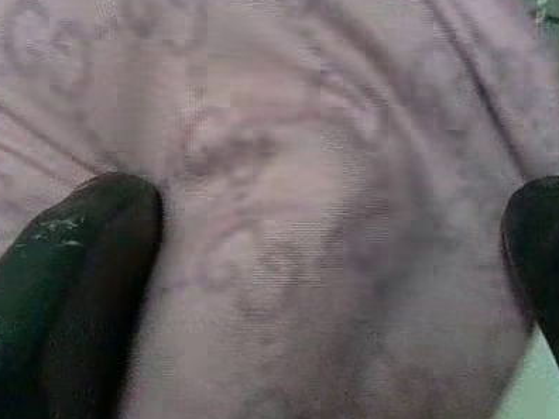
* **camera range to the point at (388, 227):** 3.4 inches.
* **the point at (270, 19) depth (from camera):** 3.5 inches.
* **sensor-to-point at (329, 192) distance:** 3.1 inches.
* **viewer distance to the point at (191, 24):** 3.6 inches.
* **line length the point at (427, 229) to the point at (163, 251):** 1.7 inches.
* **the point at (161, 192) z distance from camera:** 3.8 inches.
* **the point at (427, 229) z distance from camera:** 3.7 inches.
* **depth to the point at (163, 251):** 3.6 inches.
